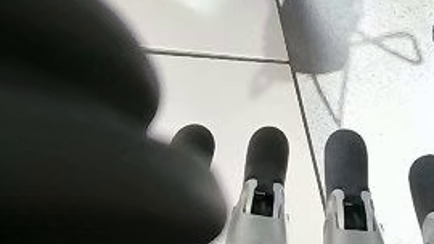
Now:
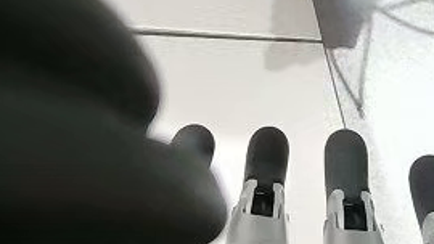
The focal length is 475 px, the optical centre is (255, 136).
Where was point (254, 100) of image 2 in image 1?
[210, 121]
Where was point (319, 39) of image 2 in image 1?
[286, 60]
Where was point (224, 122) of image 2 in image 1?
hidden
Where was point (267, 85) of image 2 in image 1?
[226, 106]
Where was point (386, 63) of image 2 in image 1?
[355, 86]
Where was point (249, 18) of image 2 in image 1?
[209, 36]
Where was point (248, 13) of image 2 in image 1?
[208, 31]
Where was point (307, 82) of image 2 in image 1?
[272, 104]
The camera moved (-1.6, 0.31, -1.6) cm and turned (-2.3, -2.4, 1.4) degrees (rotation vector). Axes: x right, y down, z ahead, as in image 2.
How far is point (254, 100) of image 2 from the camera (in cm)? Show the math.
In image 1: (210, 121)
Lens distortion: small
Corrected for the turn = (210, 121) rotated by (2.3, 2.4, -1.4) degrees = (229, 103)
Disparity in x = 229 - 254 = -25 px
Pixels from centre = 229 - 255 = -26 px
Depth = (focal length × move right - pixels from centre × move ahead) / disparity = (475 × (-1.6) - (-26) × (-1.6)) / (-25) = (-760 - 41.6) / (-25) = -801.6 / (-25) = 32.1 cm
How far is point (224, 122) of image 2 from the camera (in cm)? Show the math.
In image 1: hidden, so can't triangulate
Estimated depth ≈ 28.5 cm
